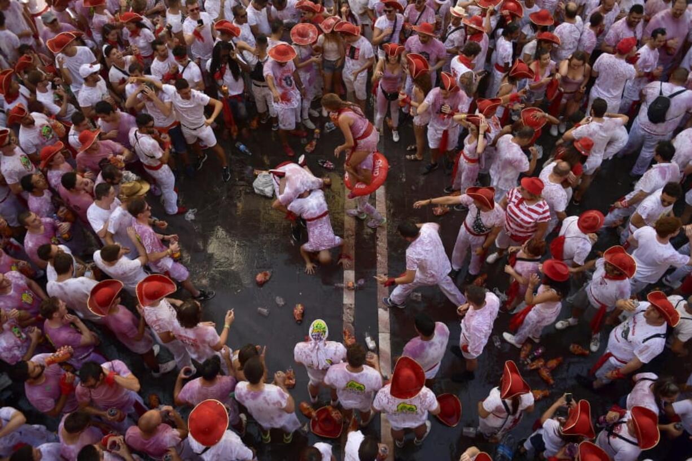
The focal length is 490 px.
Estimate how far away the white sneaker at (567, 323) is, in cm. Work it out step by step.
Edges: (554, 326), (578, 319)
Real span across the view ~ 35.6 cm
Apparent span = sqrt((578 - 554)**2 + (326 - 319)**2) = 25 px
Depth = focal length * real span / apparent span = 490 * 35.6 / 25 = 697.8 cm
